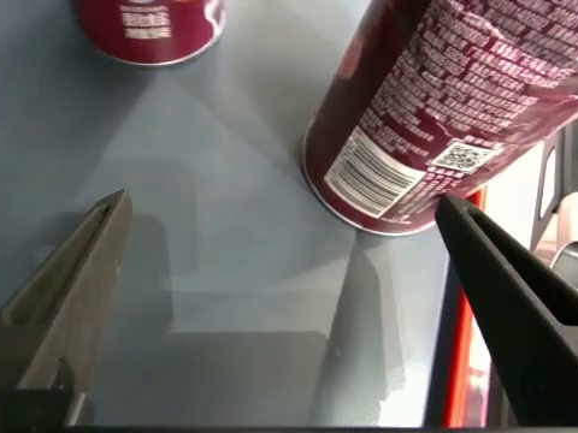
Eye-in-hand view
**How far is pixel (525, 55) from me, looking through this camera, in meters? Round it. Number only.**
0.08

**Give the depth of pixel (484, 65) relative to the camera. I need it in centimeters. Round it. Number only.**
8

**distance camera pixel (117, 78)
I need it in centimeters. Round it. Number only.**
17

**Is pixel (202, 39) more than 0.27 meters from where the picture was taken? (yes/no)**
No

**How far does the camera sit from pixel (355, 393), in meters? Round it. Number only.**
0.13

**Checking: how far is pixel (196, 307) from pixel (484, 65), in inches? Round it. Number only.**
4

